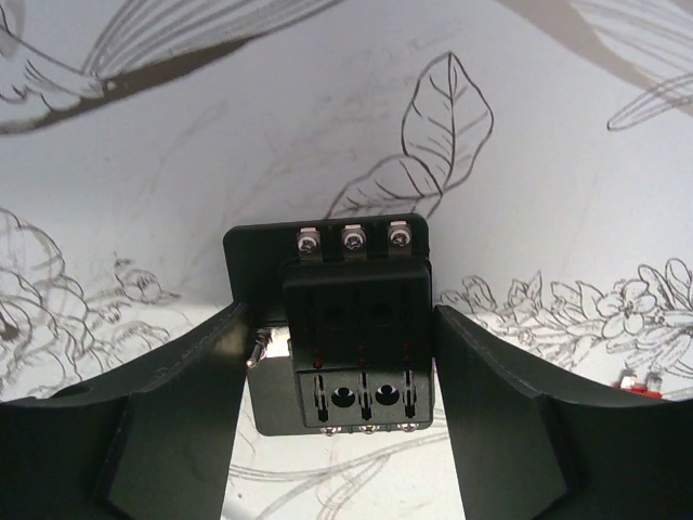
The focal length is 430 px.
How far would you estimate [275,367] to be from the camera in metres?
0.159

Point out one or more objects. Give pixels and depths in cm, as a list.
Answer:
- terminal screws (350, 238): 14.2 cm
- fuse box (357, 336): 14.1 cm

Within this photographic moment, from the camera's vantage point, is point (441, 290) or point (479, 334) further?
point (441, 290)

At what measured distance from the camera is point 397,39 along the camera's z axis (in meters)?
0.129

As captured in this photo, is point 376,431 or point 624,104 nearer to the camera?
point 624,104

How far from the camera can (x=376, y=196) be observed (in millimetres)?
144

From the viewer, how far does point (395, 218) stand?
5.63 inches

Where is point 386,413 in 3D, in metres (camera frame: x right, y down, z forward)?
(0.014, 0.054, 0.151)

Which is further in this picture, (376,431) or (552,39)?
(376,431)

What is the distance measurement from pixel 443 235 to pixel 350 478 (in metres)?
0.113

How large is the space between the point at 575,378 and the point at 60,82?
0.168m

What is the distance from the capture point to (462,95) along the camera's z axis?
0.133 m

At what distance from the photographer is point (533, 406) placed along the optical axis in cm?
7.3

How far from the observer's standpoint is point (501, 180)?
14.1 cm

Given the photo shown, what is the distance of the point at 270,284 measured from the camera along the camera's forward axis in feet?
0.493

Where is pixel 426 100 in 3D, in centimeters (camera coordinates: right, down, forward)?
(2.5, -5.1, 13.4)

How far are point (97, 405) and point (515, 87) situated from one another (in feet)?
0.448
